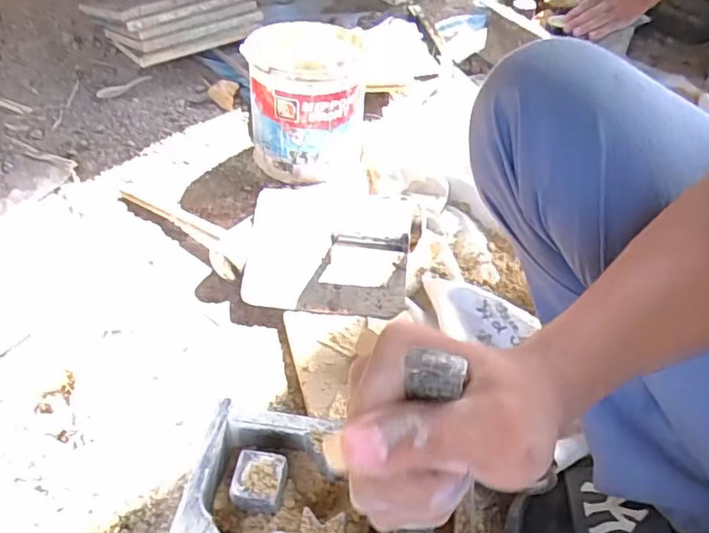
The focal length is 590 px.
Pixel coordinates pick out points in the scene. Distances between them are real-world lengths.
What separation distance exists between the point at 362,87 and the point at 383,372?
82.0cm

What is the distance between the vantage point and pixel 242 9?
1.141 meters

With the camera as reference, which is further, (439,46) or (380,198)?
(439,46)

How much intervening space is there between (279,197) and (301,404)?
29.1cm

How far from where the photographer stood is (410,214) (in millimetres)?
829

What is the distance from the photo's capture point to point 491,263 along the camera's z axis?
839 millimetres

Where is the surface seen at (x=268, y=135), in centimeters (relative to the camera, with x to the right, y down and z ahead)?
(-12.9, -19.6, 88.5)

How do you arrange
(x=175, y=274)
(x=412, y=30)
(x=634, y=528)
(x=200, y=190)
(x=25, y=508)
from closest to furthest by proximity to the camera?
(x=634, y=528) < (x=25, y=508) < (x=175, y=274) < (x=200, y=190) < (x=412, y=30)

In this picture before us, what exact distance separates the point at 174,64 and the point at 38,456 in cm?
79.2

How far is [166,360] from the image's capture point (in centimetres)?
70.2

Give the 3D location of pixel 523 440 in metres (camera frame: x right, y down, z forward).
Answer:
(0.063, 0.065, 0.218)

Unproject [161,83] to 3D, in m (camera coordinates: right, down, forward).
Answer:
(-0.365, -0.346, 1.121)

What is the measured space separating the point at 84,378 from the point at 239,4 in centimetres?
79.5

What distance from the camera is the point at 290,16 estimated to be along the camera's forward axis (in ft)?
4.105

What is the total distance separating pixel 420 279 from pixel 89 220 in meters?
0.495

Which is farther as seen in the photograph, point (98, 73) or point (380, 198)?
point (98, 73)

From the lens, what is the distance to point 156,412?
25.87 inches

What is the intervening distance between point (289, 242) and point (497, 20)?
68.0cm

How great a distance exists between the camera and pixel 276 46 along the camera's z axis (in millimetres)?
860

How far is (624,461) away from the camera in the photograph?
49.5 cm

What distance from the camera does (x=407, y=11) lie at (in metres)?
1.325

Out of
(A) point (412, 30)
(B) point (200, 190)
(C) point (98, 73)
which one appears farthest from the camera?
(A) point (412, 30)

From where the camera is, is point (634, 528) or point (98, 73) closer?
point (634, 528)
